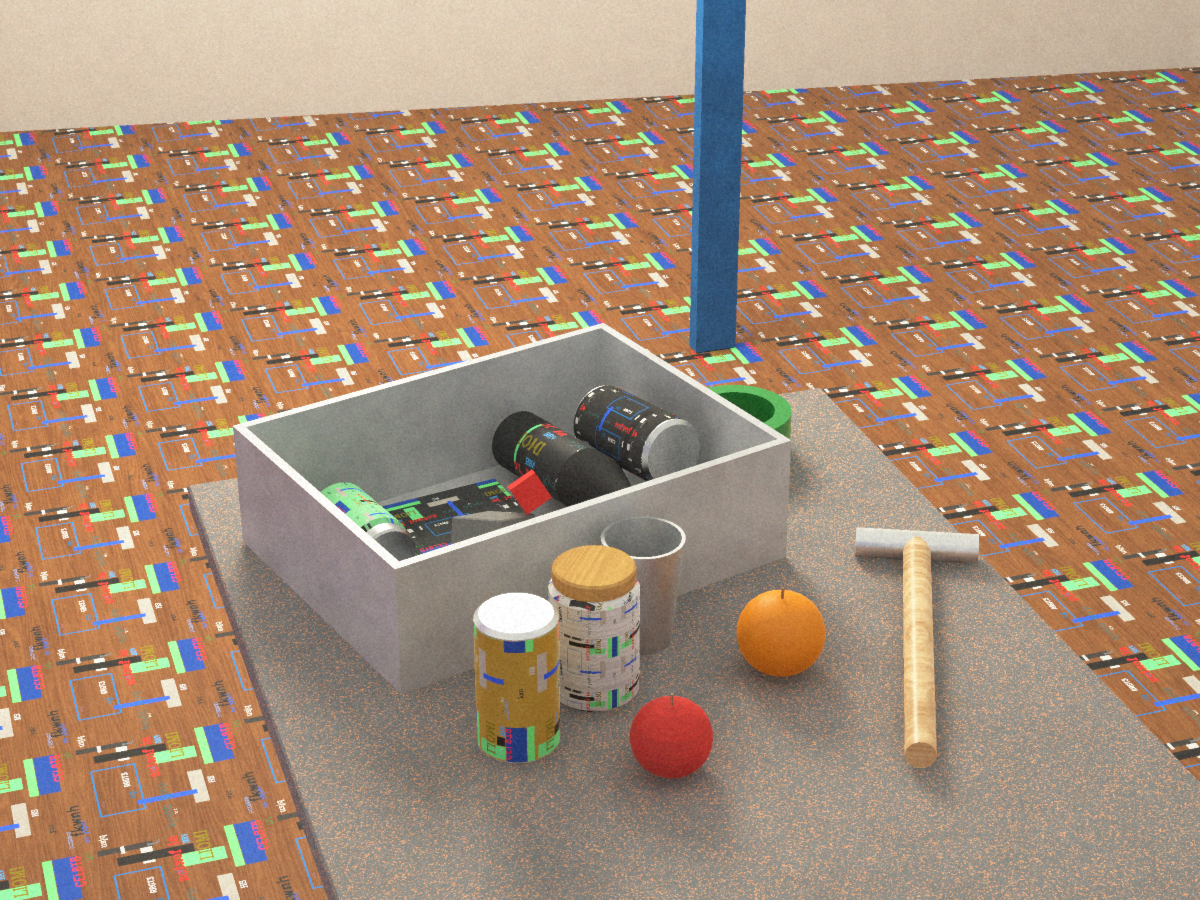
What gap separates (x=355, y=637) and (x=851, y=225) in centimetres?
284.7

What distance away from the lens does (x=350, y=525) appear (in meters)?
1.828

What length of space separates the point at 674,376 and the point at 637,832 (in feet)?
1.816

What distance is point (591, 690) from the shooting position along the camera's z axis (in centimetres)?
178.2

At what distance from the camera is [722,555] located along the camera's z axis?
6.464ft

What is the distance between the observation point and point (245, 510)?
2.016 m

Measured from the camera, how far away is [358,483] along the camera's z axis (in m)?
2.080

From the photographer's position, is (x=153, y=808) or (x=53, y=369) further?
(x=53, y=369)

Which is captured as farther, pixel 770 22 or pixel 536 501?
pixel 770 22

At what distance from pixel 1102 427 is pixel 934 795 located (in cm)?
215.9

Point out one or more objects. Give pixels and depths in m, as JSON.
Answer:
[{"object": "cube", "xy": [529, 492], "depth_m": 1.973}, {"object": "hammer", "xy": [918, 621], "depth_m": 1.873}]

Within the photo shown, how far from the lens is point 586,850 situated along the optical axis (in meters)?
1.641

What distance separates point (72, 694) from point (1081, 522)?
155.5 centimetres

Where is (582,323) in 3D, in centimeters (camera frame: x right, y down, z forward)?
(-3.3, -23.6, 412.8)

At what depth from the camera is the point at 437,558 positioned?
5.861 feet

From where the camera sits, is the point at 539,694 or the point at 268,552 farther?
the point at 268,552

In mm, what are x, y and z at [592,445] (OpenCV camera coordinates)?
(-7, -4, 2079)

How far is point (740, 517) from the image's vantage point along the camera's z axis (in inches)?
77.32
